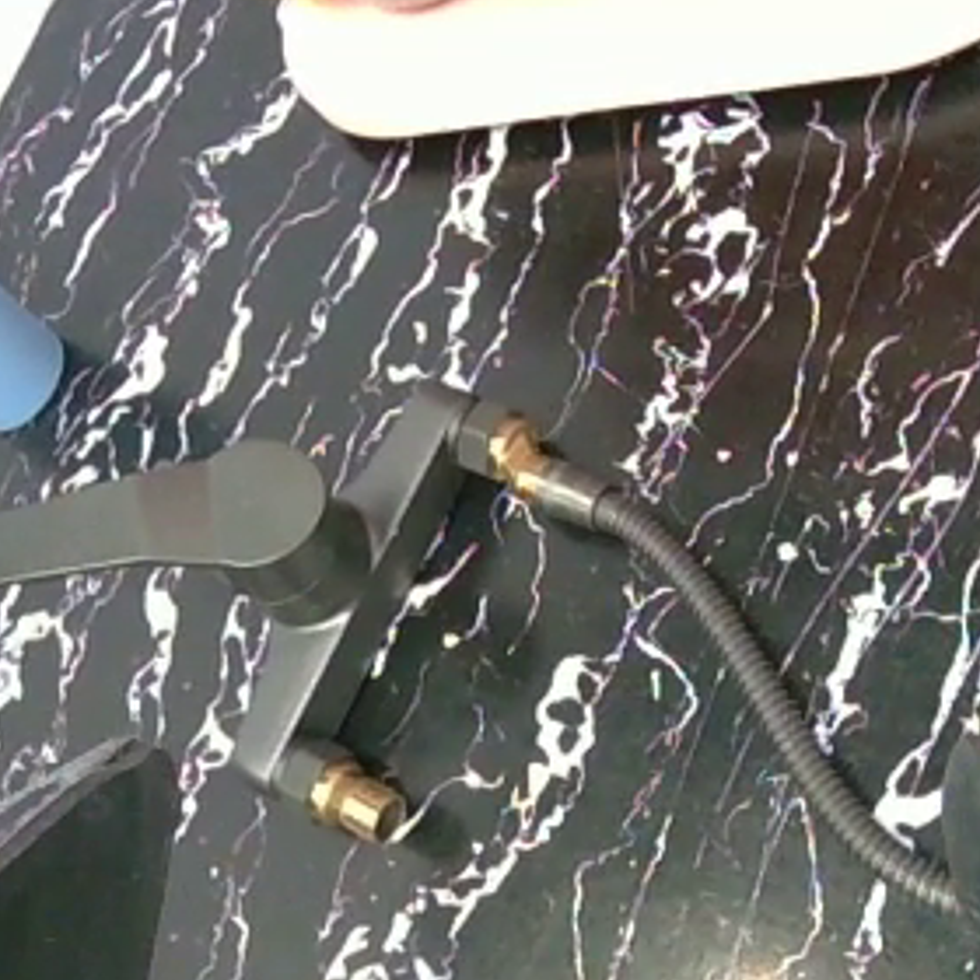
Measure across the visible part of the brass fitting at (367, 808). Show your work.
True size ≈ 3.6 cm
Edge pixels: (315, 782), (399, 824)
Size in pixels = √((399 - 315)² + (824 - 782)²) = 94 px
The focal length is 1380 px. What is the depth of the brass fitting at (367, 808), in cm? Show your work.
Distance from the camera = focal length · true size / size in pixels = 1380 · 3.6 / 94 = 52.9 cm
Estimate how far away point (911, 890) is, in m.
0.415
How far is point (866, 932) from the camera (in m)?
0.418
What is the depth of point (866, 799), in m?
0.433
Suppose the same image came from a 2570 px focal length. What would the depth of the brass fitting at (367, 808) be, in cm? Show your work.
Distance from the camera = focal length · true size / size in pixels = 2570 · 3.6 / 94 = 98.4 cm
